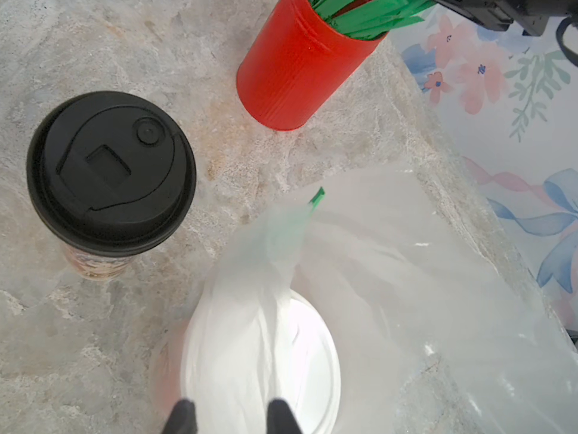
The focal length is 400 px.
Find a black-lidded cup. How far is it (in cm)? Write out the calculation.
Location: (113, 177)
Edge pixels: (59, 106), (159, 243)
Apparent size = √((159 − 59)² + (243 − 106)²) = 170 px
Actual size ≈ 8.4 cm
Depth = focal length × actual size ÷ apparent size = 400 × 8.4 ÷ 170 = 19.8 cm
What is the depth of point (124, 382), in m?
0.333
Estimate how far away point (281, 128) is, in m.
0.477
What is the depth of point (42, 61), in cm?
40.1
